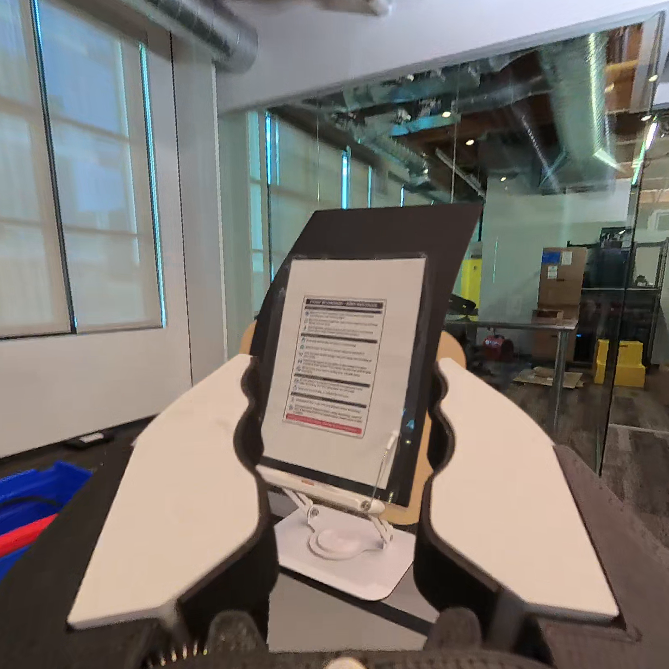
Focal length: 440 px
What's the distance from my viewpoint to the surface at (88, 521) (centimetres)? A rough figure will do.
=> 7 centimetres, roughly.
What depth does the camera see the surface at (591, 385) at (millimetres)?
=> 4794 millimetres or so.
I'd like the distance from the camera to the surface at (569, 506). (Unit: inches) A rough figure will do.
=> The surface at (569, 506) sits about 3 inches away.
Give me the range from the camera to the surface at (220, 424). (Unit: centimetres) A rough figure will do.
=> It's 10 centimetres away.
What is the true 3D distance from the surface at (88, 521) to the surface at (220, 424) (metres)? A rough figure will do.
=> About 0.03 metres, straight-line.
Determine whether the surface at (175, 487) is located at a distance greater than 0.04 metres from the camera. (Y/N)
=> Y
